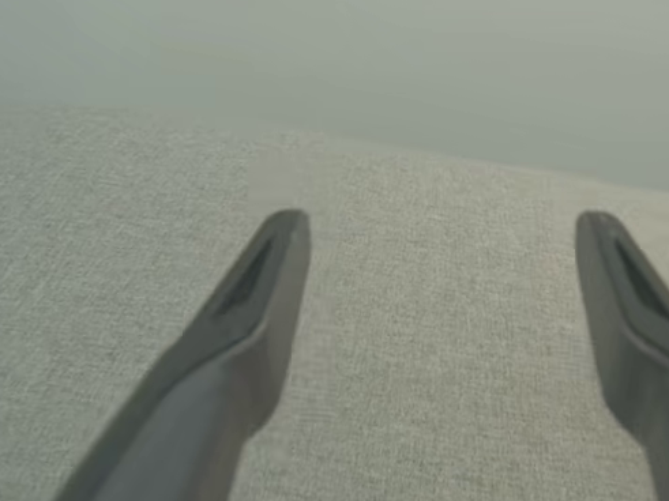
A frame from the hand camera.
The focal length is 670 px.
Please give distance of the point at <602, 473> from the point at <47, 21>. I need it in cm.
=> 67.7cm
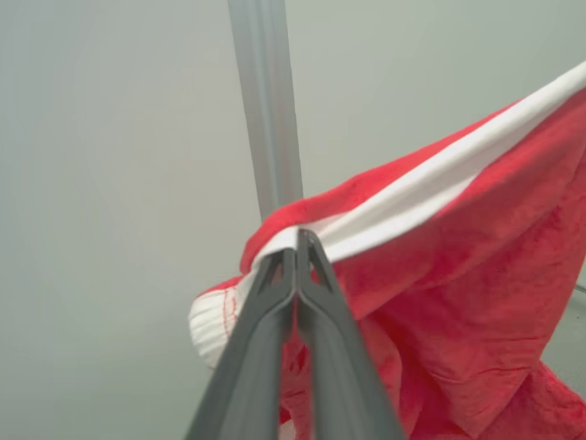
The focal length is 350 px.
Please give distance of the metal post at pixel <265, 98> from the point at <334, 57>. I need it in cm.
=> 10.4cm
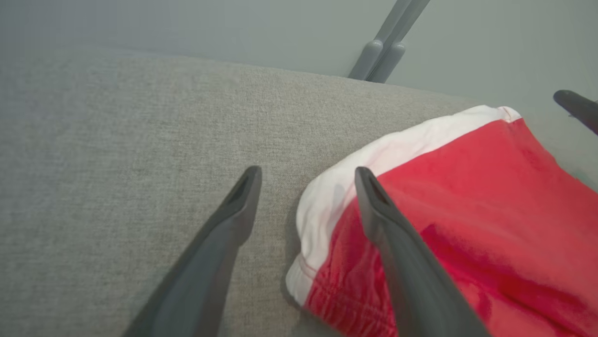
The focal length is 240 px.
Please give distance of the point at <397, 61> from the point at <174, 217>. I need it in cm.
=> 57.8cm
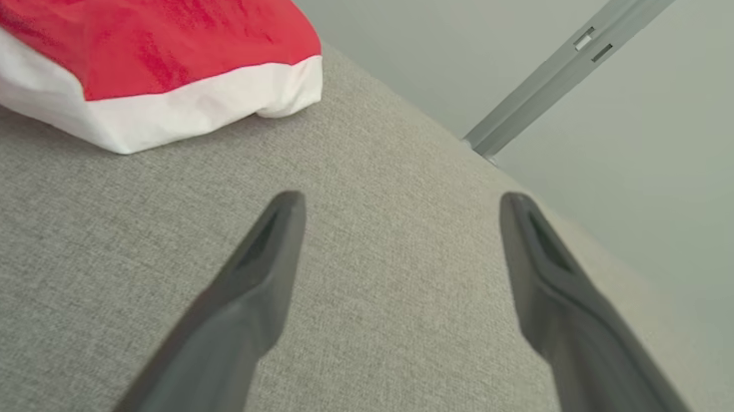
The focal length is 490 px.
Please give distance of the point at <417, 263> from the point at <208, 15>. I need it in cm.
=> 17.9cm
